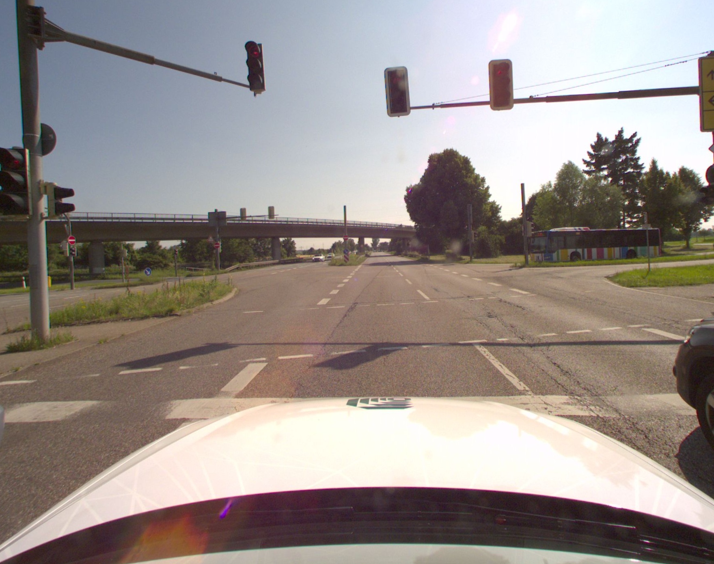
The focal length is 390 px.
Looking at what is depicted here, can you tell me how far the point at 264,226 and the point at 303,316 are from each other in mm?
57762

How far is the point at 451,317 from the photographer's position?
8921 mm

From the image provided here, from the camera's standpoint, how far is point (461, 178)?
160 ft

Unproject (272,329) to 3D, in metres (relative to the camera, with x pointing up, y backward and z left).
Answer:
(-0.93, -8.01, 1.67)

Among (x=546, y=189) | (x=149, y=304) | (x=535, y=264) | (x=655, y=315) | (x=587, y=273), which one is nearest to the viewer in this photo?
(x=655, y=315)

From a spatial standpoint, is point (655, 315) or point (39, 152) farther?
point (655, 315)

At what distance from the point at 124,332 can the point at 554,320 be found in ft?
28.5

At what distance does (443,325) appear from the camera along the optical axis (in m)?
7.94

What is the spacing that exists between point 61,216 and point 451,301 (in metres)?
9.23

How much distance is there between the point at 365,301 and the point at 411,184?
42849mm

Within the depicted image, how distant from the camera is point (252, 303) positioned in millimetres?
12342

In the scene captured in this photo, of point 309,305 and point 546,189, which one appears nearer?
point 309,305

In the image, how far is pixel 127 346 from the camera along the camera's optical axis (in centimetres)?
696

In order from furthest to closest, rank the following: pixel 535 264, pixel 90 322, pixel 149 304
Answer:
1. pixel 535 264
2. pixel 149 304
3. pixel 90 322

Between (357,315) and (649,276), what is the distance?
14.9 meters

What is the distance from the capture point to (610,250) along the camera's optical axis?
3271 cm

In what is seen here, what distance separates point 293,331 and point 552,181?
159 ft

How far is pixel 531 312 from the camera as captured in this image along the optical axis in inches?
356

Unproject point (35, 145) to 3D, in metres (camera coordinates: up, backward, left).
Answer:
(2.40, -7.04, 5.68)

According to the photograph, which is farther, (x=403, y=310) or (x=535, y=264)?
(x=535, y=264)

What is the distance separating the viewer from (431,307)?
10.5 metres

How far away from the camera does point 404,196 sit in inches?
2066

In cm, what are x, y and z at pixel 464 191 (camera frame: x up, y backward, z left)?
(1152, -4942, -1396)
